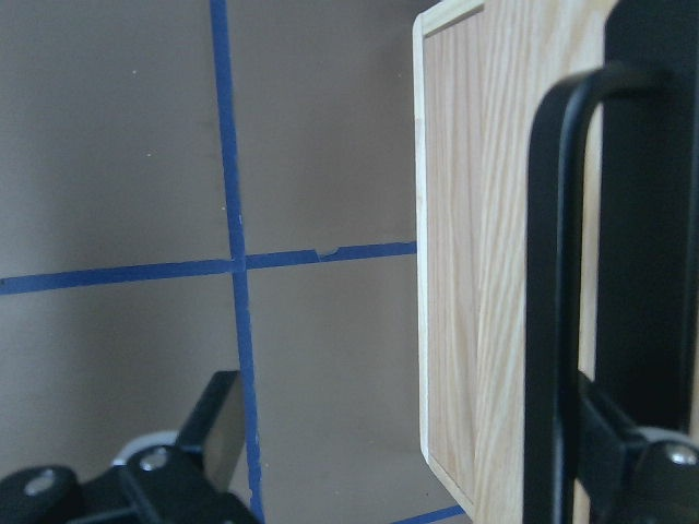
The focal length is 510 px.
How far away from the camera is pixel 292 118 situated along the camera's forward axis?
33.3 centimetres

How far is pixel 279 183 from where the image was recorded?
33.9 cm

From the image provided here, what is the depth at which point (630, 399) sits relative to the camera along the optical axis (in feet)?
0.48

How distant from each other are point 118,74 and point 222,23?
0.224 feet

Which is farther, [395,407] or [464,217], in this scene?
[395,407]

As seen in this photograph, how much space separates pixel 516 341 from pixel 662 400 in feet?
0.43

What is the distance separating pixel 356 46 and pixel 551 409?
27.9 centimetres

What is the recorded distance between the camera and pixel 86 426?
330mm

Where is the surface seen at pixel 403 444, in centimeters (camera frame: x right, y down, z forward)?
(3.6, 14.8, 40.9)

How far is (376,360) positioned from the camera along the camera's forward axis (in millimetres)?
387

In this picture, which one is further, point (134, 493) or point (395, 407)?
point (395, 407)

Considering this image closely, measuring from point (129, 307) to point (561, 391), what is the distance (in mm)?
277

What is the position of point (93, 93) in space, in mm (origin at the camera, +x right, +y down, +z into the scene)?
(-153, -97, 295)

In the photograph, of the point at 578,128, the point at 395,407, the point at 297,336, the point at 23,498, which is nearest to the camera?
the point at 23,498

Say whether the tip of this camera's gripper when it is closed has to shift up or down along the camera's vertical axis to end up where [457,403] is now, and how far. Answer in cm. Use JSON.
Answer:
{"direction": "down", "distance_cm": 5.7}

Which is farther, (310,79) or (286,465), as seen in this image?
(286,465)

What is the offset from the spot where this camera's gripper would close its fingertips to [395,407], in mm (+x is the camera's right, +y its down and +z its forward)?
(18, 77, 241)

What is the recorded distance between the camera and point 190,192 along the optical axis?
0.32 m

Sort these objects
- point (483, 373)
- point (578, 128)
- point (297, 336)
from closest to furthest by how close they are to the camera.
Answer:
point (578, 128) → point (483, 373) → point (297, 336)

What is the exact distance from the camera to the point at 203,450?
0.11 meters

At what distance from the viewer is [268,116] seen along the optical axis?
32.8 centimetres

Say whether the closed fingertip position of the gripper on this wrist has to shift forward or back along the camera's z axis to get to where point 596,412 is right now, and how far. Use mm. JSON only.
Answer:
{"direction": "back", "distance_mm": 41}

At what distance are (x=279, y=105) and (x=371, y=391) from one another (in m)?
0.22

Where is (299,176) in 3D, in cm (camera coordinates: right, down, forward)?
(-3.9, -5.6, 34.2)

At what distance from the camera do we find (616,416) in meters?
0.12

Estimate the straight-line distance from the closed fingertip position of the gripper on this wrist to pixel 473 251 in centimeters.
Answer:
16.0

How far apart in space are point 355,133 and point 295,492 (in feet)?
0.89
